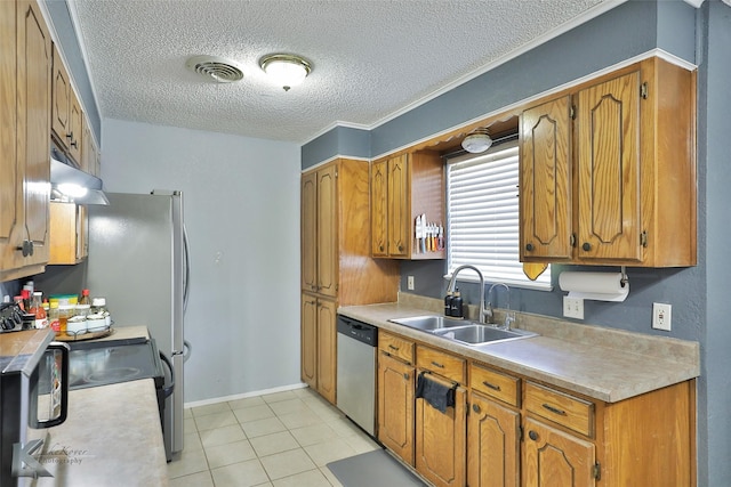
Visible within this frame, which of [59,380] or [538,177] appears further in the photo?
[538,177]

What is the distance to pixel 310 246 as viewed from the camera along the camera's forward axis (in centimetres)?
414

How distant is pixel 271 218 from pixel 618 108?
3.12m

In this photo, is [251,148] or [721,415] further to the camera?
[251,148]

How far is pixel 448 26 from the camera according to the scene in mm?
2102

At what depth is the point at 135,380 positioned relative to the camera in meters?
1.81

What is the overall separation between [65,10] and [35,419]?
1.65 m

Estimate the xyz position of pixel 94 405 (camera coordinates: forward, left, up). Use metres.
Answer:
(1.53, 0.98, -0.58)

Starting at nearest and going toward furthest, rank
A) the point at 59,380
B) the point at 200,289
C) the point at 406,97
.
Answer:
the point at 59,380 < the point at 406,97 < the point at 200,289

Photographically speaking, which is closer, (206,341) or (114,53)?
(114,53)

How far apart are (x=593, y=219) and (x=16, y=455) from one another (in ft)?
6.95

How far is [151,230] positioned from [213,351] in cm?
154

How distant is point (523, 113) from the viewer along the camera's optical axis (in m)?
2.27

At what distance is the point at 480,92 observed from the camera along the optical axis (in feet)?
8.52

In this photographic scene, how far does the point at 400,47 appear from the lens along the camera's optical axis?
2.31m

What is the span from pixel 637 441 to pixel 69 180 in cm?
225

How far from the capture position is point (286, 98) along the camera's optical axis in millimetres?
3092

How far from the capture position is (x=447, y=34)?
2.18 m

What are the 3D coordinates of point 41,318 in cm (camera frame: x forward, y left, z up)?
(207, 158, -37)

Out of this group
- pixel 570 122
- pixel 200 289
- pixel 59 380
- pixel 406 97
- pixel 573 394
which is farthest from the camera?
pixel 200 289

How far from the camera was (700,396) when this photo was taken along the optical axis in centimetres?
178

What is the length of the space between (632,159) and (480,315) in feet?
4.35

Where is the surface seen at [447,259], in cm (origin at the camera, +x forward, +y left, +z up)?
(327, -63, -12)
